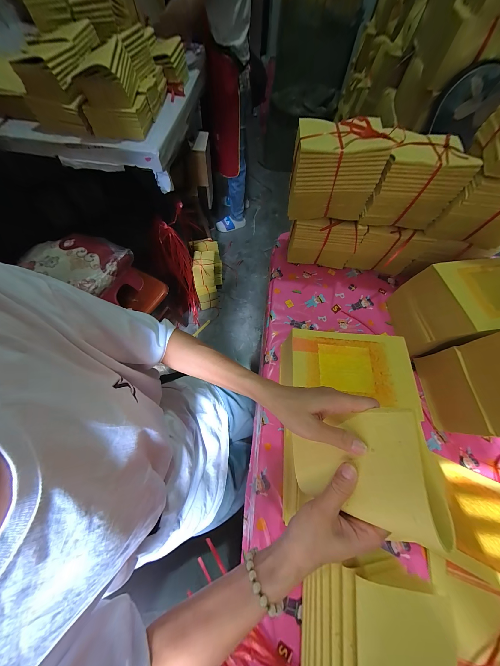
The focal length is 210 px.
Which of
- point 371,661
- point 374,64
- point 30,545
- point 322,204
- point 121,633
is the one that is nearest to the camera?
point 30,545

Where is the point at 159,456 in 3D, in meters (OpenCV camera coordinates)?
(-0.142, 0.193, 0.330)

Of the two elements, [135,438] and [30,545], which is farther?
[135,438]

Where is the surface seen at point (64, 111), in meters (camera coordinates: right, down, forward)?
(-0.585, -0.698, 0.664)

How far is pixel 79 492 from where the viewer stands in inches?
7.02

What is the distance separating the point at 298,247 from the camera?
1.813 feet

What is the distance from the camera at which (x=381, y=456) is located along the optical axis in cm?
21.4

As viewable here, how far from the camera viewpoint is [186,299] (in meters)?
1.339

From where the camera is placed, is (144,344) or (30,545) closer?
(30,545)

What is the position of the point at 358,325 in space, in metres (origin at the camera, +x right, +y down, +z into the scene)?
(0.278, -0.020, 0.540)

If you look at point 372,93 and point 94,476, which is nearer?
point 94,476

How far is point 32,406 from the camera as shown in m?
0.164

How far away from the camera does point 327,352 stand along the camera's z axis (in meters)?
0.418

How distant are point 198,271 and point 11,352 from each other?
1.073 m

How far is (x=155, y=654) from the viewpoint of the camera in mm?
226

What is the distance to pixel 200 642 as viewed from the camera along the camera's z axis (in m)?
0.219

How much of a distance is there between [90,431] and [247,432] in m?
0.496

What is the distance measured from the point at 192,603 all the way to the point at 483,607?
0.470m

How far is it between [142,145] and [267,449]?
961 mm

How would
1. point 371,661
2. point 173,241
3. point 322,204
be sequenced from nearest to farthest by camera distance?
point 371,661, point 322,204, point 173,241

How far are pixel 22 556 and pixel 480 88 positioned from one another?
1.422 metres

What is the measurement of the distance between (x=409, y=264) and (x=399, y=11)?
54.24 inches

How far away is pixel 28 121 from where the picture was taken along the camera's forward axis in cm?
73.6
